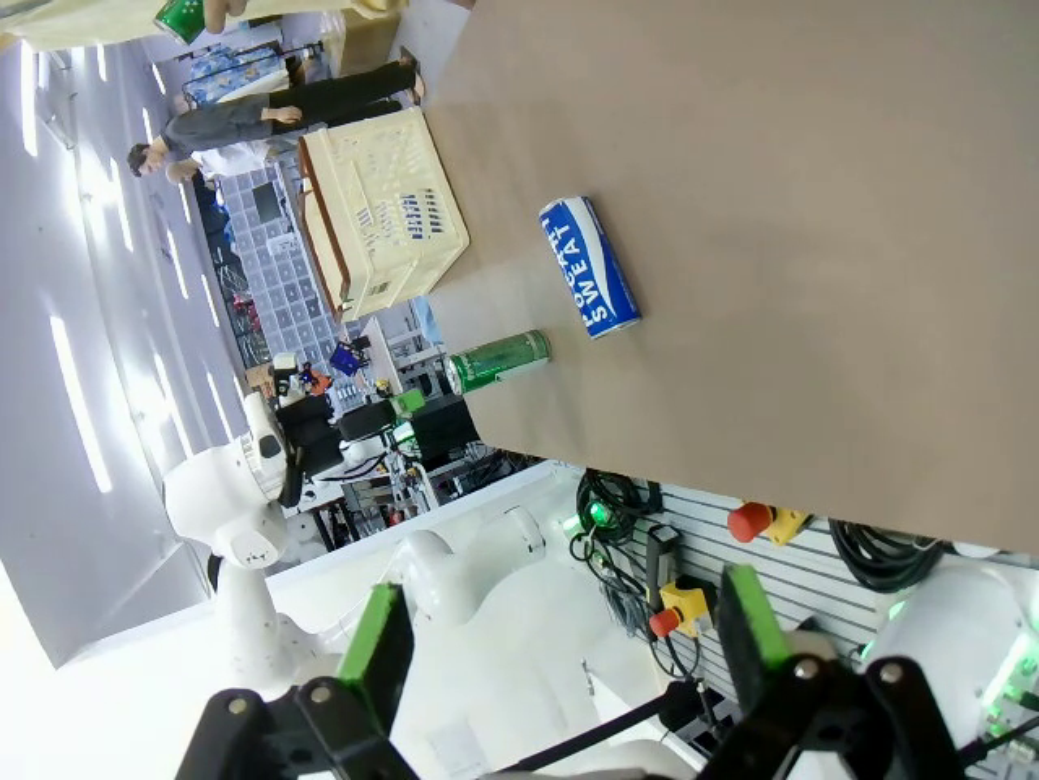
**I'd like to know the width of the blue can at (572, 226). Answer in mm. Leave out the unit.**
51

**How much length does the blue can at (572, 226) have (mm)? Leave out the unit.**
127

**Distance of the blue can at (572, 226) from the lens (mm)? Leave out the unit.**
511

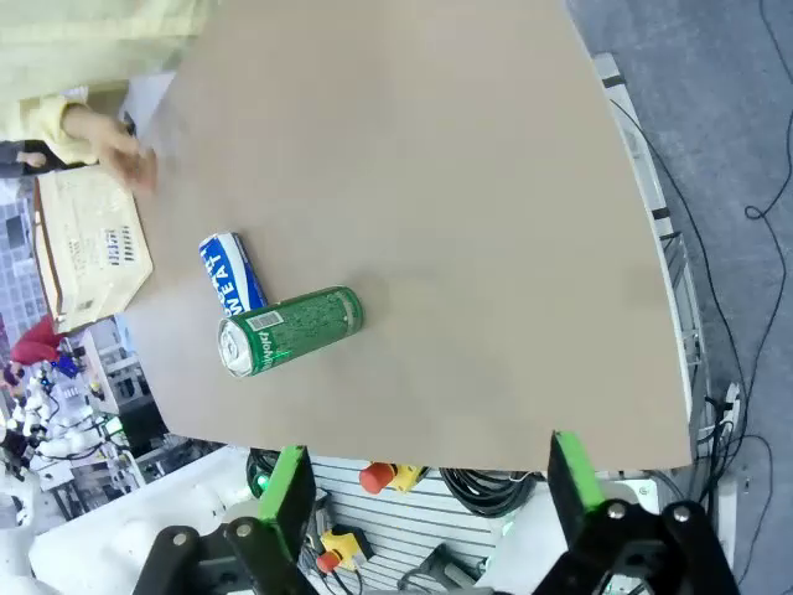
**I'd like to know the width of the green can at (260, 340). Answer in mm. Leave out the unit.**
46

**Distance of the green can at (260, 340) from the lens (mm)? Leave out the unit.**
329

